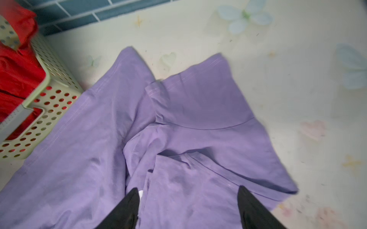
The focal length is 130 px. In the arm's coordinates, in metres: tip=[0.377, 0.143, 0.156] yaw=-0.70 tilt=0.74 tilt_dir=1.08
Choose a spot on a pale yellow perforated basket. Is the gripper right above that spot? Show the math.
Pale yellow perforated basket: pixel (49, 95)
Where the gripper would land: (200, 171)
Gap right in the image ≈ -0.262 m
Gap up in the image ≈ 0.127 m
Image right, in the arm's axes = (cos(yaw), sin(yaw)) = (cos(-0.70), sin(-0.70)) = (0.765, -0.644)
Image up, in the arm's axes = (-sin(yaw), cos(yaw)) = (0.644, 0.765)
Move = gap right × image right + gap up × image up = -0.262 × (0.765, -0.644) + 0.127 × (0.644, 0.765) = (-0.119, 0.266) m
Goal = tip + move = (0.377, 0.143) + (-0.119, 0.266) = (0.258, 0.409) m
Length of the move = √((-0.119)² + 0.266²) = 0.291 m
Lined up (within 0.02 m)? 0.291 ≥ 0.02, so no
